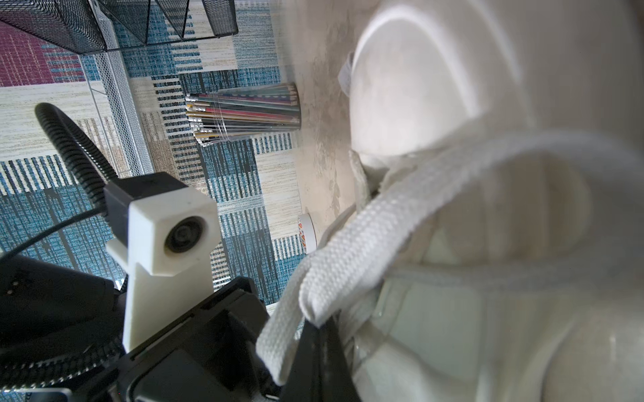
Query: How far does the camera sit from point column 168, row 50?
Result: 550 millimetres.
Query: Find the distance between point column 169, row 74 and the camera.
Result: 560 millimetres.
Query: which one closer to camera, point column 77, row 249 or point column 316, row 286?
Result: Point column 316, row 286.
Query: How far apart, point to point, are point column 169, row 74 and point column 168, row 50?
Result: 50 millimetres.
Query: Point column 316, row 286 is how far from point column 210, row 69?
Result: 664 millimetres.
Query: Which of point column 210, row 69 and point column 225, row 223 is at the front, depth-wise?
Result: Point column 210, row 69.
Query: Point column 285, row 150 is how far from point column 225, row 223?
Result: 269 millimetres.
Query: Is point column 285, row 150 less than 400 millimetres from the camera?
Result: No.
